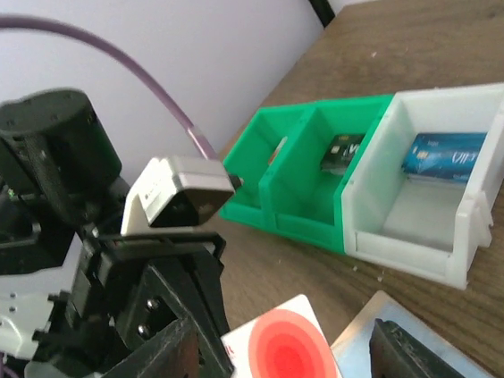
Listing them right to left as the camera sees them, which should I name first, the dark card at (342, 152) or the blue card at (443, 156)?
The blue card.
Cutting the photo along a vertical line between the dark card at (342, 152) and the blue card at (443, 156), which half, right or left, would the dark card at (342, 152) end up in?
Left.
